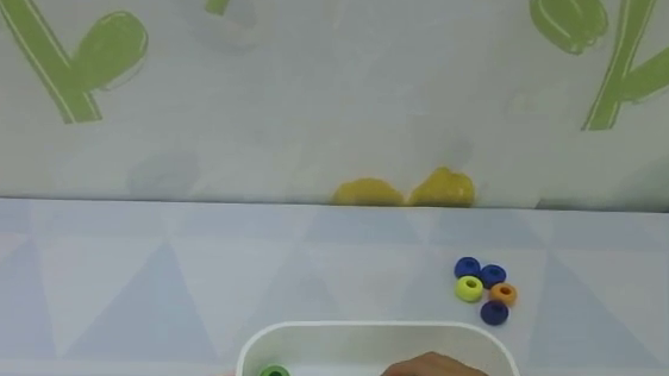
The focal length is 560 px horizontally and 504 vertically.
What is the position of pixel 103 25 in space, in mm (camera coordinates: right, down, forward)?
(-221, -170, 547)

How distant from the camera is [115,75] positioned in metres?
0.586

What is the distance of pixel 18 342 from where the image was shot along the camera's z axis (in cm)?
51.8

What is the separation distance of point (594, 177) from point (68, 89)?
63.6 centimetres

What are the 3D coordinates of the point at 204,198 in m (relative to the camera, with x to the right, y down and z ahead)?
(-0.163, 0.015, 0.697)

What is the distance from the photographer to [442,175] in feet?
2.348

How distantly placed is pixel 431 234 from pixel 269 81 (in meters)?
0.275

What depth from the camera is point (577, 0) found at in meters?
0.564

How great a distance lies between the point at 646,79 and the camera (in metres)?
0.636

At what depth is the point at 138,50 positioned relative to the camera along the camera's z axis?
56.8 centimetres

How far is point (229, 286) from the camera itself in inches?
23.30

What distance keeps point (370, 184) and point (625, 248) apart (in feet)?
1.074

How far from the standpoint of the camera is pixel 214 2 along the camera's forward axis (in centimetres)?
54.0

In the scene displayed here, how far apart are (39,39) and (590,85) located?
57.3cm

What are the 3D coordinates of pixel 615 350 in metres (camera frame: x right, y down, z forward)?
(0.290, 0.186, 0.566)

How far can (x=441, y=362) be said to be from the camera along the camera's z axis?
0.437 metres

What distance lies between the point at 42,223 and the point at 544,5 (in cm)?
59.3
